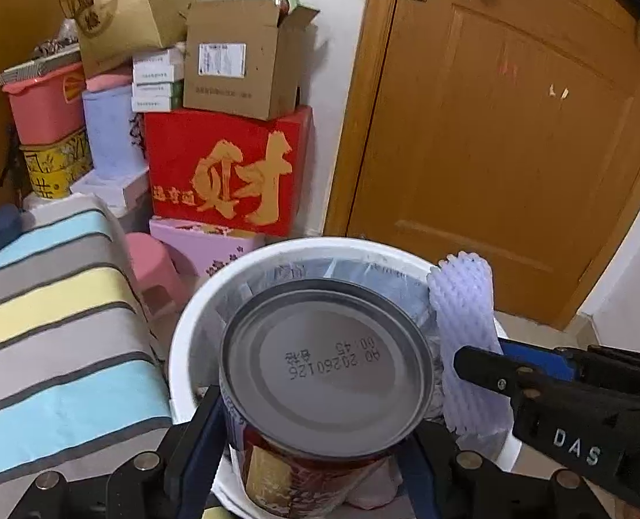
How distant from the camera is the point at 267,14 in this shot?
1.831ft

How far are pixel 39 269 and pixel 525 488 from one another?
1.126 feet

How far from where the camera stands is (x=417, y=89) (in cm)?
73.7

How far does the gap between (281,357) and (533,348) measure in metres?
0.15

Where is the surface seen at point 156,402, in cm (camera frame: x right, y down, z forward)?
(-9.2, 7.8, 17.2)

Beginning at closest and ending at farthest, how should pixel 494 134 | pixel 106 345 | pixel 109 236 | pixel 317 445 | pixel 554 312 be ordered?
pixel 317 445
pixel 106 345
pixel 109 236
pixel 494 134
pixel 554 312

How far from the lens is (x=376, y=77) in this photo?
2.439 ft

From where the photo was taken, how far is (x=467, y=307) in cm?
19.7

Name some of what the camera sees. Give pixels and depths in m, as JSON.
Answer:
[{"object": "can", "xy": [323, 363], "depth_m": 0.081}]

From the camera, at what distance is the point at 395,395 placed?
0.254 feet

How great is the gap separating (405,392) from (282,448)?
3.2cm

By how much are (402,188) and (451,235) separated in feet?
0.65

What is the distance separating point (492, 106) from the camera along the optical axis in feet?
2.33

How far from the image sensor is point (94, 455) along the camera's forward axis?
0.14 meters

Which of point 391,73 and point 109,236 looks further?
point 391,73

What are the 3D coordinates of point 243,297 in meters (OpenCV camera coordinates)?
(-0.059, 0.029, 0.271)

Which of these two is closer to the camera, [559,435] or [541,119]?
[559,435]

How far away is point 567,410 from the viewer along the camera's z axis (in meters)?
0.09
